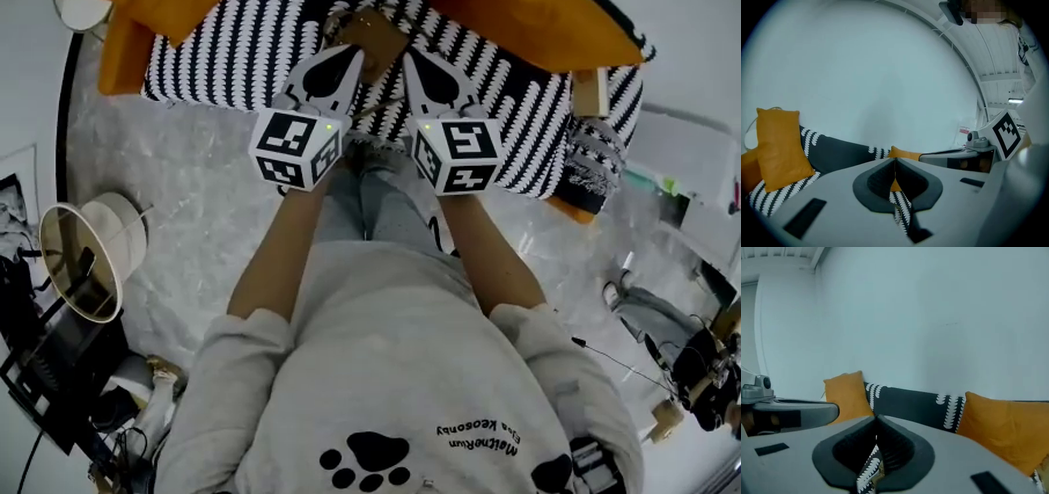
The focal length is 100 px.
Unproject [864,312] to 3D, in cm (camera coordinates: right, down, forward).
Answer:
(-25.9, -52.5, 79.9)

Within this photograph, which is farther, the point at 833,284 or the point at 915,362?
the point at 833,284

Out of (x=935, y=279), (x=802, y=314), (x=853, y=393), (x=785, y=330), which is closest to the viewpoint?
(x=935, y=279)

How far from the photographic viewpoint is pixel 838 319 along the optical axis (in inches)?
40.43

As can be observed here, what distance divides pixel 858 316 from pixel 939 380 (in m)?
0.873

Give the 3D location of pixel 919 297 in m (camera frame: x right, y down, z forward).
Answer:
(0.167, -0.448, 0.550)

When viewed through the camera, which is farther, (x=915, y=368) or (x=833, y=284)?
(x=833, y=284)

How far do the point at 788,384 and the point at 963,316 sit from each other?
7.014 ft

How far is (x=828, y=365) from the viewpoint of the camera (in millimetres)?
1441

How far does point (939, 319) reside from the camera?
53.2 centimetres

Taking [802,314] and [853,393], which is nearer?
[853,393]

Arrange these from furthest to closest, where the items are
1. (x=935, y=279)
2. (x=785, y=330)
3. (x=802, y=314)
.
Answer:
(x=802, y=314) → (x=785, y=330) → (x=935, y=279)

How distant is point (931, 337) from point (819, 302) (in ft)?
6.448

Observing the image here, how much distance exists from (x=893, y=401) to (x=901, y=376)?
0.193 meters

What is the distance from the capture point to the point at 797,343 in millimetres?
1112

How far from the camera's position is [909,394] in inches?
27.07

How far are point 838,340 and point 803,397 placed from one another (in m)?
1.166

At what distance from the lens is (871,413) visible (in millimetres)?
832

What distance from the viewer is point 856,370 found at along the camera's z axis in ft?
3.417

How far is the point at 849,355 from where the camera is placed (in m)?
1.060

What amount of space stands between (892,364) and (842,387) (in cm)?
47.2

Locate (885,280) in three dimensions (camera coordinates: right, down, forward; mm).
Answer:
(-42, -691, 615)

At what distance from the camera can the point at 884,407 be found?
2.595 ft
